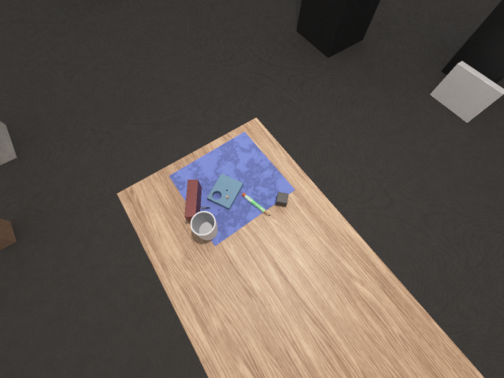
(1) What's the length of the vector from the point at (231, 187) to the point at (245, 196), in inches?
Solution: 2 inches
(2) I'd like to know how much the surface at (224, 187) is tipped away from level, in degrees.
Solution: 1 degree
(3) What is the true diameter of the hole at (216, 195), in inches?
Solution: 1 inch
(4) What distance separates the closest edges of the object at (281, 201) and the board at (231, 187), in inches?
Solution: 4 inches
